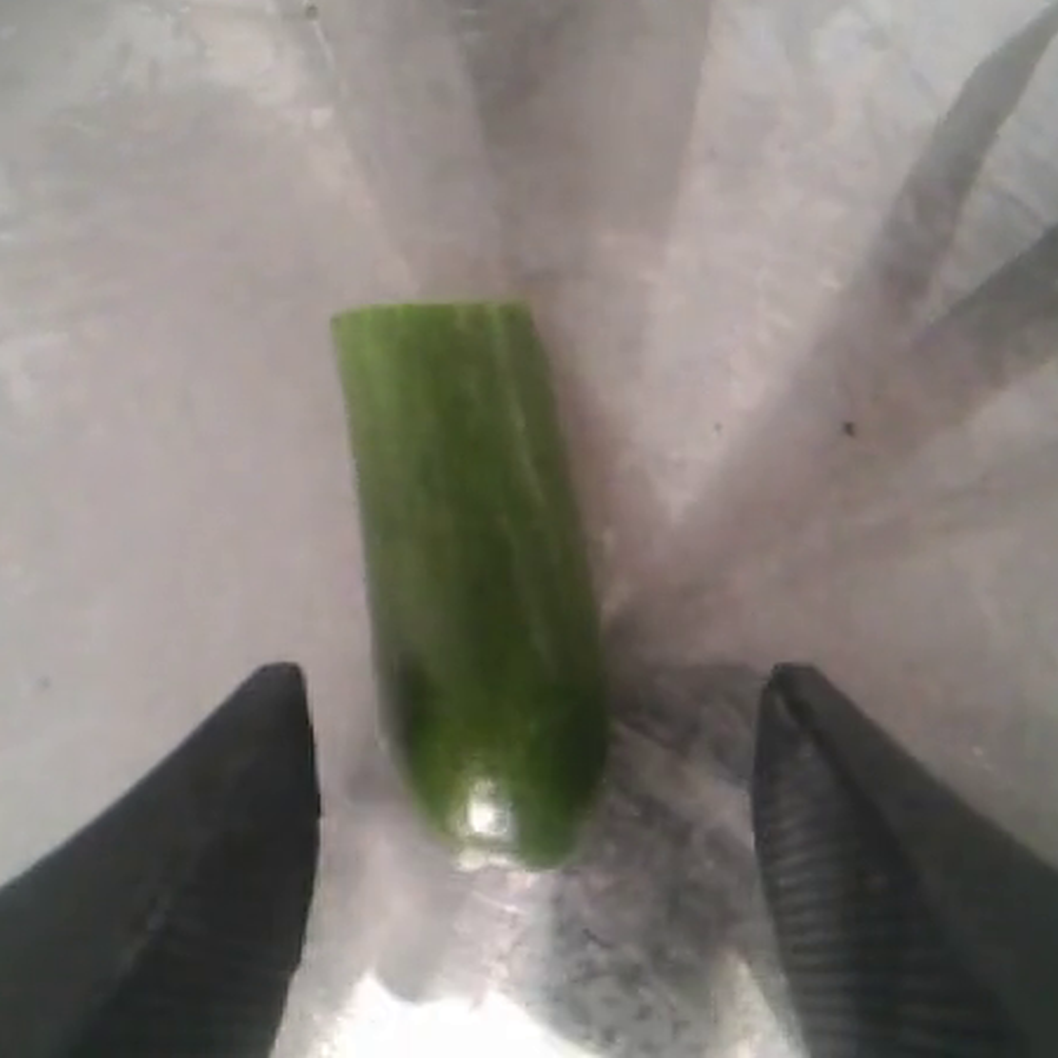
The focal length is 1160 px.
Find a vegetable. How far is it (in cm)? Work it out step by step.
Location: (481, 585)
Edge pixels: (443, 305), (515, 861)
Span in pixels = √((515 − 443)² + (861 − 305)²) = 561 px
Actual span ≈ 6.2 cm
Depth = focal length × actual span ÷ span in pixels = 1160 × 6.2 ÷ 561 = 12.8 cm
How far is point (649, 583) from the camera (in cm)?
14.4
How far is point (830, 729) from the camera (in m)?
0.099
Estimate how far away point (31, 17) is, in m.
0.160
